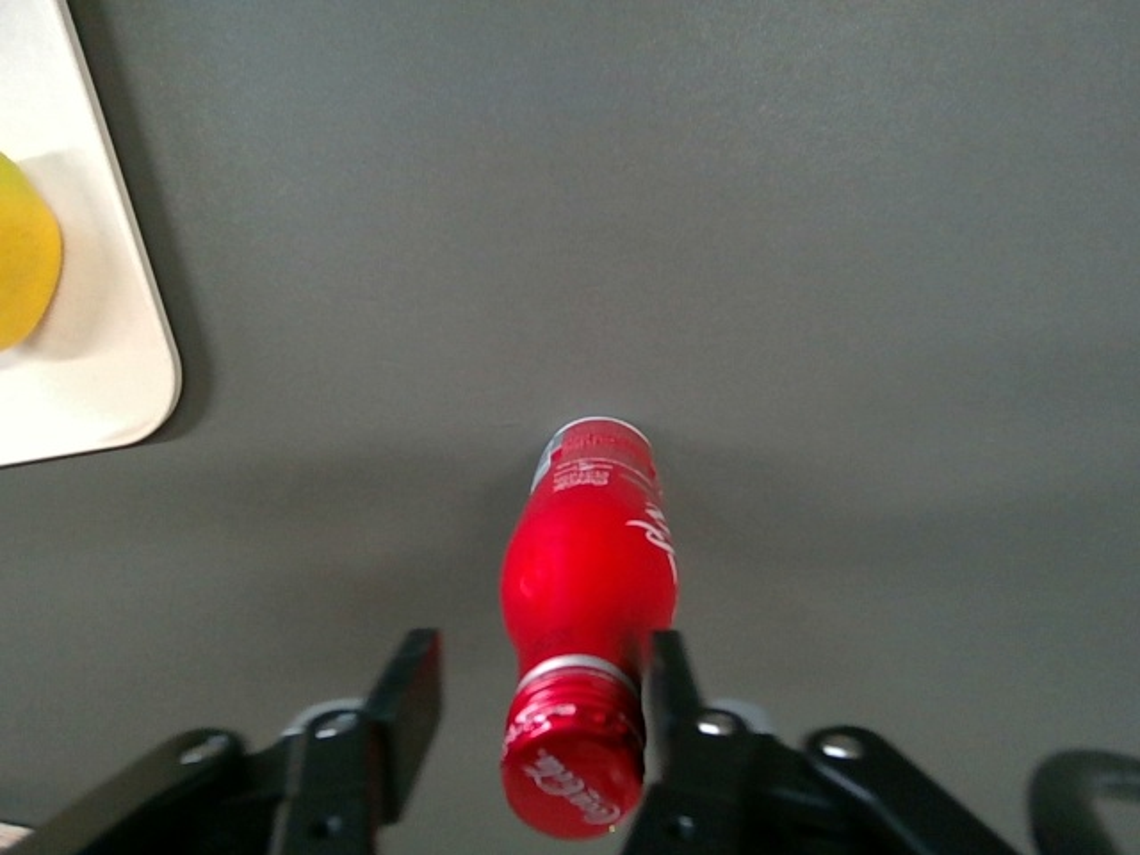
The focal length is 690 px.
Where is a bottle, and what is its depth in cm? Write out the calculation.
Pixel: (588, 592)
Opposite edges: (506, 627), (667, 627)
Size in the image = 667 - 506 = 161 px
Physical size ≈ 4.0 cm
Distance = focal length * physical size / size in the image = 690 * 4.0 / 161 = 17.1 cm
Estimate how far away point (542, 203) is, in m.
0.28
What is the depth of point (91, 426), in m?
0.30
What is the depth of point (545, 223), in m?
0.28
